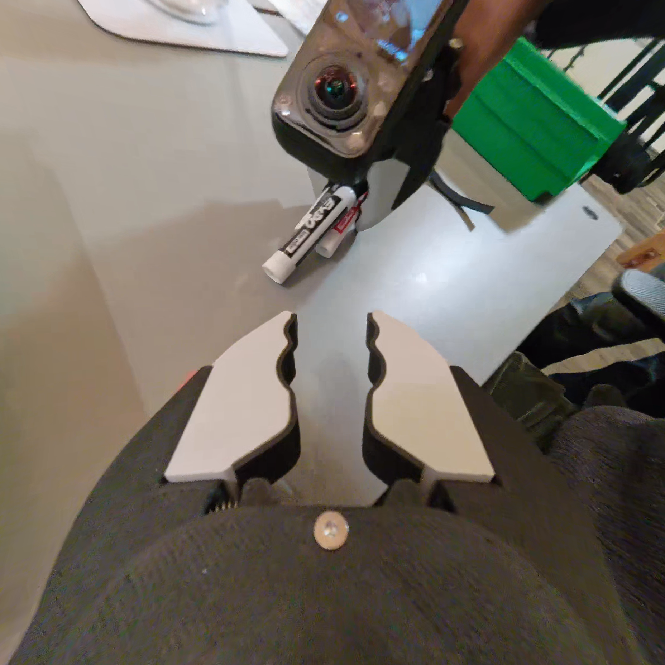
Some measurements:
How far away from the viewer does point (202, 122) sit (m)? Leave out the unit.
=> 0.276
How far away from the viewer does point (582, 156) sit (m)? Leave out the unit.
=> 0.385
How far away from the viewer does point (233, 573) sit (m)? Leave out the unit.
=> 0.045
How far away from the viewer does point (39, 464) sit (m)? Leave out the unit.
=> 0.132
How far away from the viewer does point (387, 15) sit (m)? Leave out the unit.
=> 0.101
